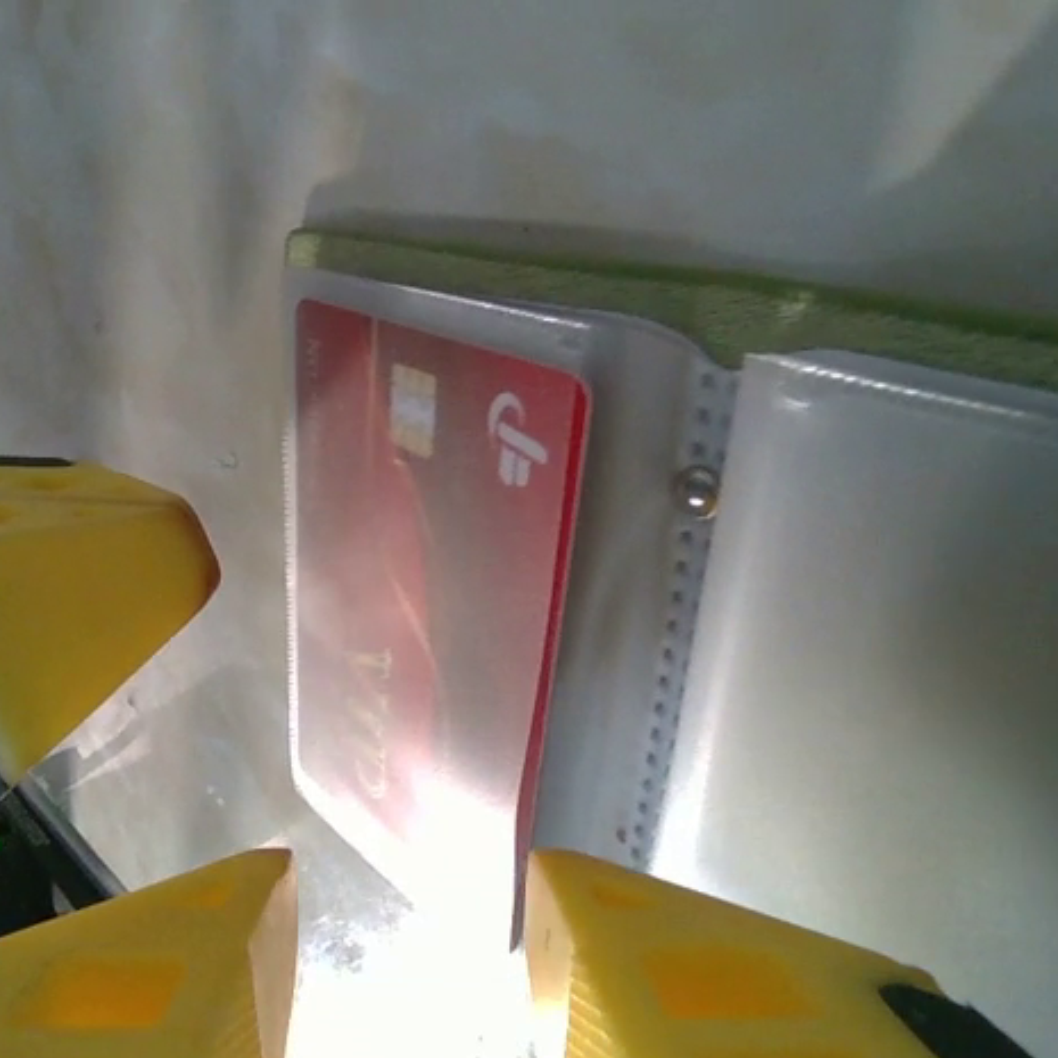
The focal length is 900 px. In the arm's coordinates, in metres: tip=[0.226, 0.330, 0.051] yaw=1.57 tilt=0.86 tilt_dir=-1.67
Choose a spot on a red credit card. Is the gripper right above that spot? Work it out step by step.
Red credit card: at (440, 444)
Going straight down, the gripper lands at: (641, 749)
Offset right in the image: about -0.025 m
Offset up in the image: about 0.038 m
Image right, in the arm's axes = (cos(yaw), sin(yaw)) = (cos(1.57), sin(1.57)) = (0.001, 1.000)
Image up, in the arm's axes = (-sin(yaw), cos(yaw)) = (-1.000, 0.001)
Move = offset right * image right + offset up * image up = -0.025 * (0.001, 1.000) + 0.038 * (-1.000, 0.001) = (-0.038, -0.025) m
Goal = tip + move = (0.226, 0.330) + (-0.038, -0.025) = (0.188, 0.305) m
Length of the move = sqrt((-0.038)^2 + (-0.025)^2) = 0.045 m
Lined up (within 0.02 m)? 0.045 >= 0.02, so no
